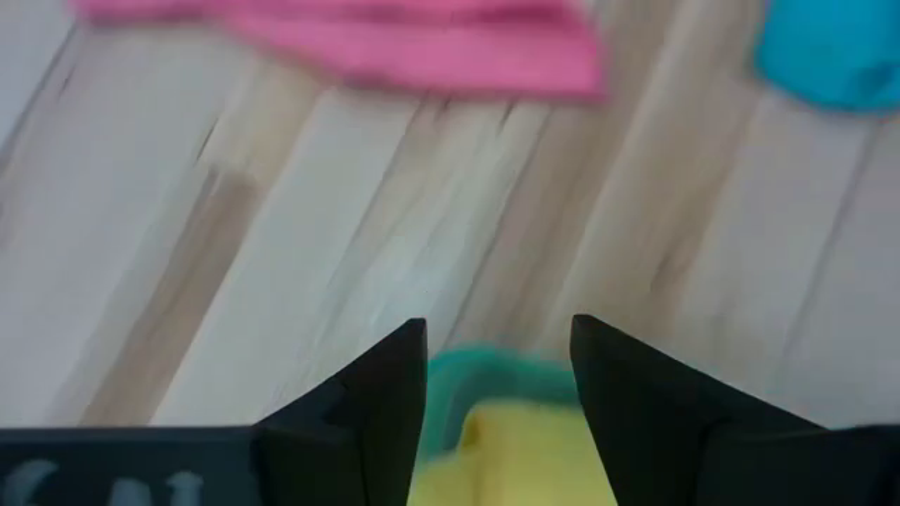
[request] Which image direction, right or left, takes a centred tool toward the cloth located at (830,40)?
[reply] right
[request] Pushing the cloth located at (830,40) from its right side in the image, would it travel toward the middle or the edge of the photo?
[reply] the middle
